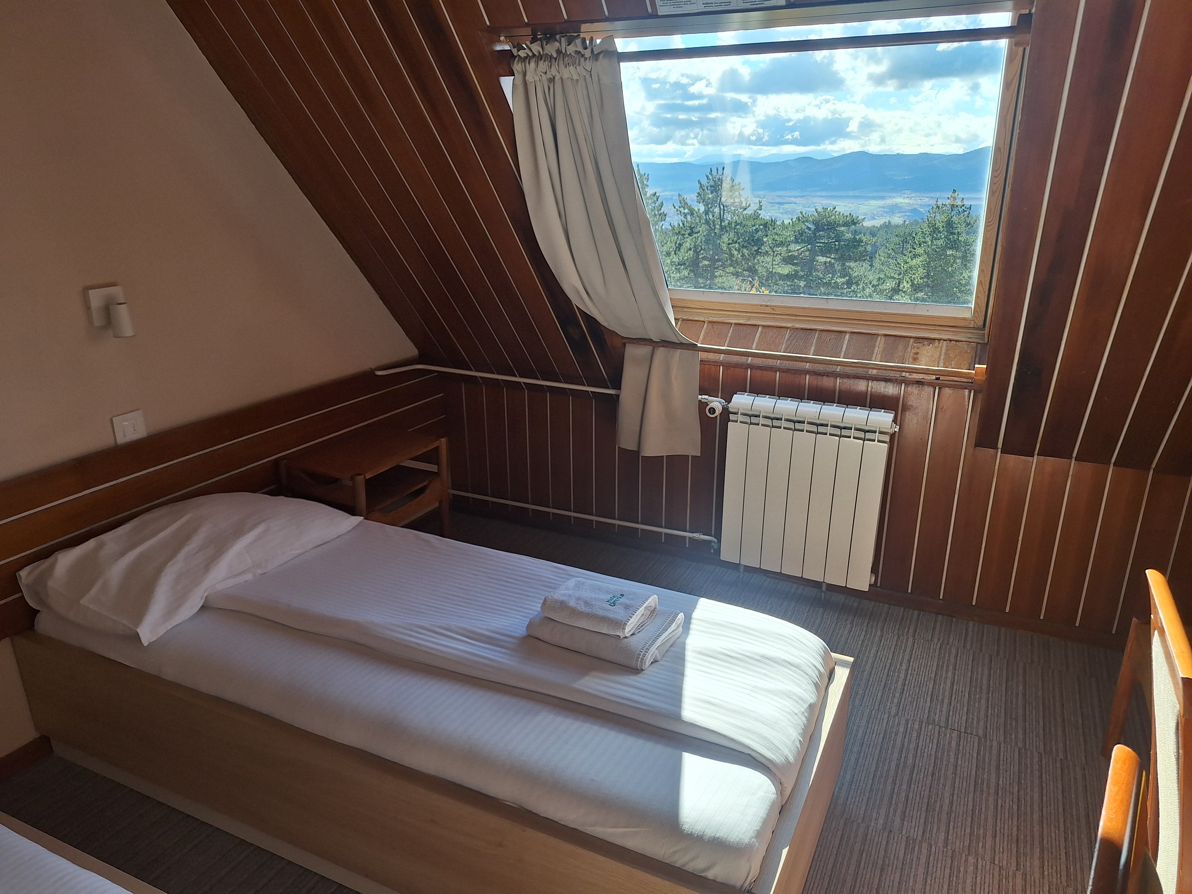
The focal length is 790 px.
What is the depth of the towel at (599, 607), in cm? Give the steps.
Opposite edges: (549, 593), (651, 618)
Real size ≈ 24.8 cm
Size in pixels = √((651 - 549)² + (618 - 593)²) = 105 px
Depth = focal length · real size / size in pixels = 790 · 24.8 / 105 = 186.6 cm
